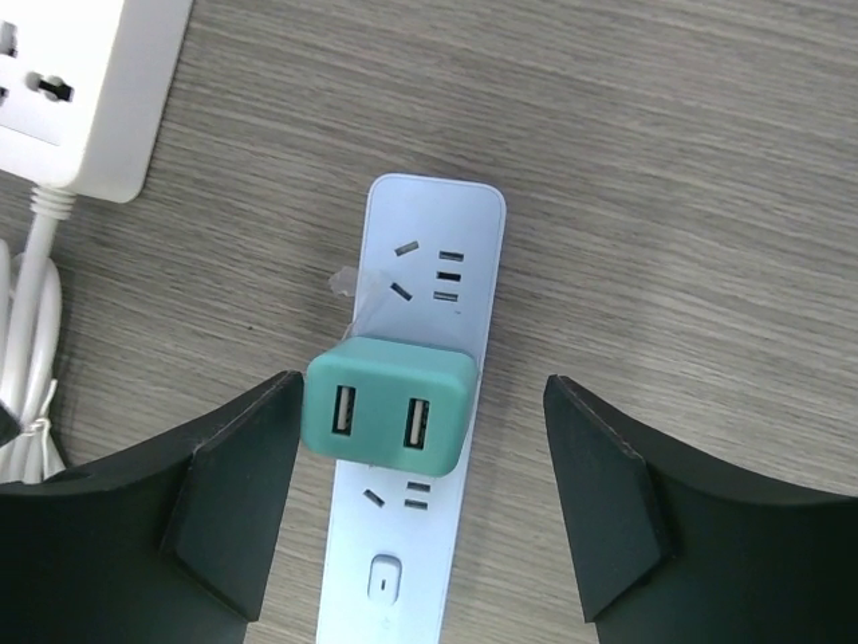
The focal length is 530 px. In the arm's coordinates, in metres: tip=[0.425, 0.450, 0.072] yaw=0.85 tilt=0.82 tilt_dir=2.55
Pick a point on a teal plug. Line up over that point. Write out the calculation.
Teal plug: at (389, 403)
Going straight down, the gripper lands at: (421, 384)
Gap right in the picture ≈ -0.004 m
Gap up in the picture ≈ 0.000 m
Picture right, in the arm's axes = (cos(yaw), sin(yaw)) = (cos(0.85), sin(0.85)) = (0.660, 0.751)
Picture up, in the arm's axes = (-sin(yaw), cos(yaw)) = (-0.751, 0.660)
Move = gap right × picture right + gap up × picture up = -0.004 × (0.660, 0.751) + 0.000 × (-0.751, 0.660) = (-0.003, -0.003) m
New position = tip + move = (0.425, 0.450) + (-0.003, -0.003) = (0.422, 0.447) m
Length of the move = √((-0.003)² + (-0.003)²) = 0.004 m
Lined up already (within 0.02 m)? 0.004 < 0.02, so yes
